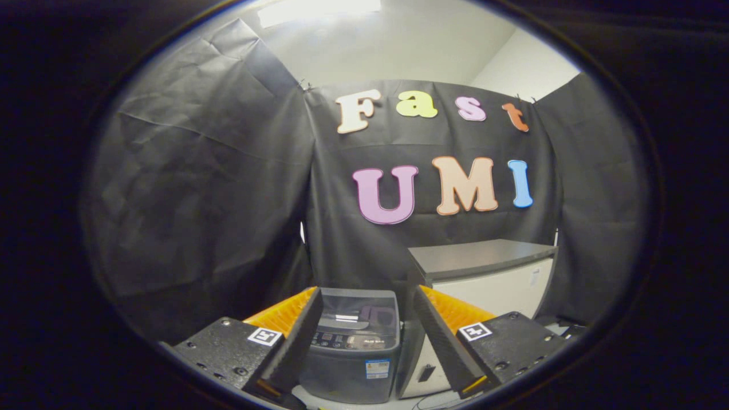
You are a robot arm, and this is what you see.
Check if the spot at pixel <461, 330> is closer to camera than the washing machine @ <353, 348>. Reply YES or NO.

YES

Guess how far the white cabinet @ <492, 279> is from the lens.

28.3 centimetres

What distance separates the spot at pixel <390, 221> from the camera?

85.2 centimetres

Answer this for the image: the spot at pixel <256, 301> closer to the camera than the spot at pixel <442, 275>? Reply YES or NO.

NO

